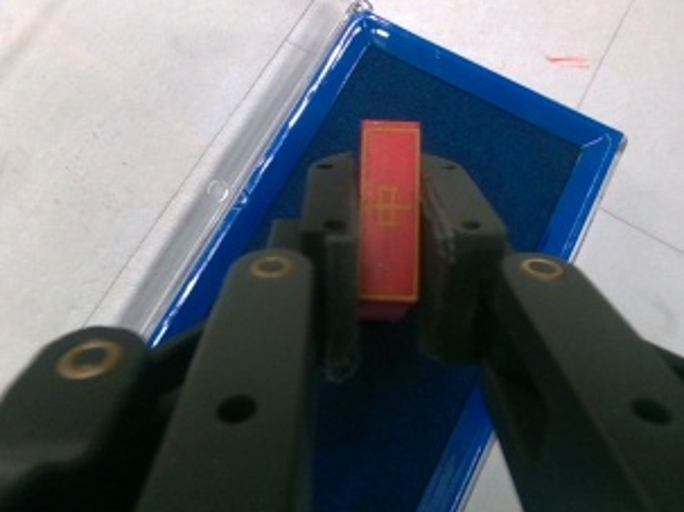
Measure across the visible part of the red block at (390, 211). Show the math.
True size: about 3.9 cm
Edges: (390, 120), (390, 303)
Size in the image = 303 - 120 = 183 px
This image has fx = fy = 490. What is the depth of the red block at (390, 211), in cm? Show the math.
Depth = focal length * true size / size in the image = 490 * 3.9 / 183 = 10.4 cm
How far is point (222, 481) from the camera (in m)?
0.046
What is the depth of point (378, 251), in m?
0.099
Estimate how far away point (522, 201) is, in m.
0.129
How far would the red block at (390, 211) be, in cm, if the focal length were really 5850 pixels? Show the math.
Depth = focal length * true size / size in the image = 5850 * 3.9 / 183 = 124.7 cm
